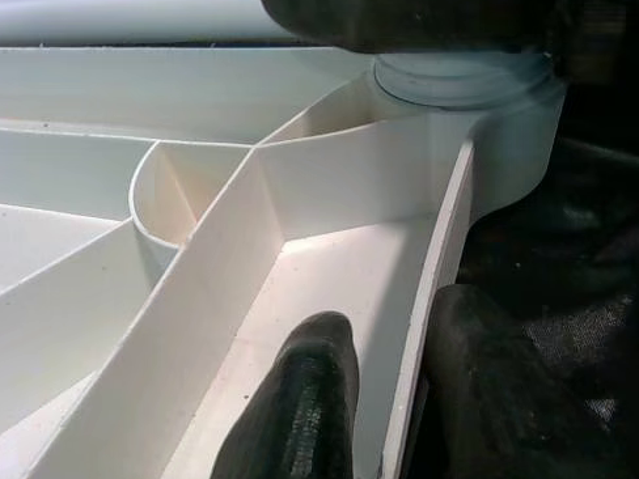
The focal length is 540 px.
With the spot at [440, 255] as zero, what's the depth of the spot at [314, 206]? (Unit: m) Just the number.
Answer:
0.058
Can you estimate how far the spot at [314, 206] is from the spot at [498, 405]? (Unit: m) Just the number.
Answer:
0.104
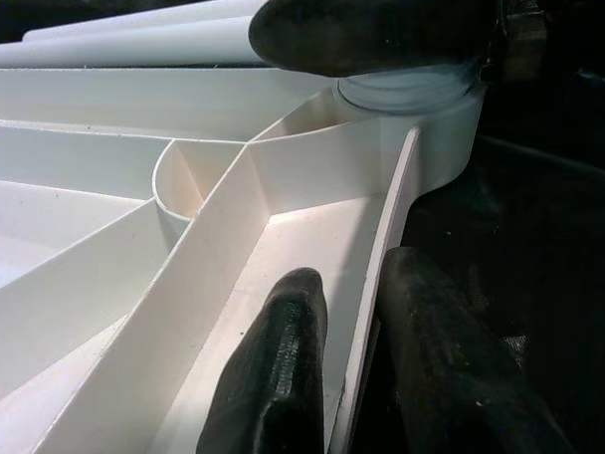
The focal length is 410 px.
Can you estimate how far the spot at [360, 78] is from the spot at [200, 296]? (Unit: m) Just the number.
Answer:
0.089
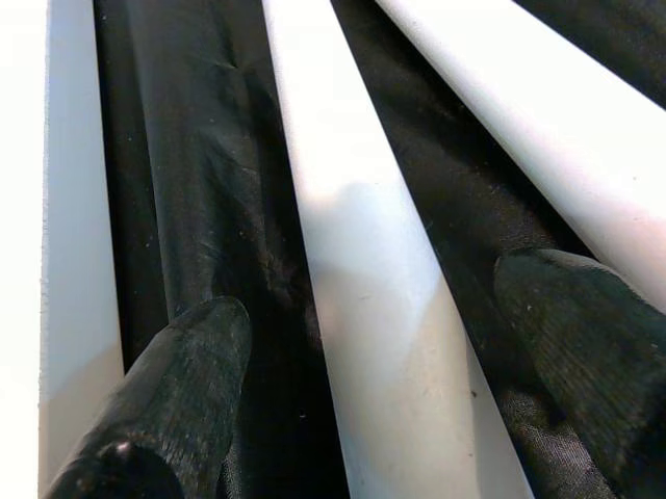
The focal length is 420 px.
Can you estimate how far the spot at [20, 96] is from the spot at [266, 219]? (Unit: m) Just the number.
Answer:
0.097
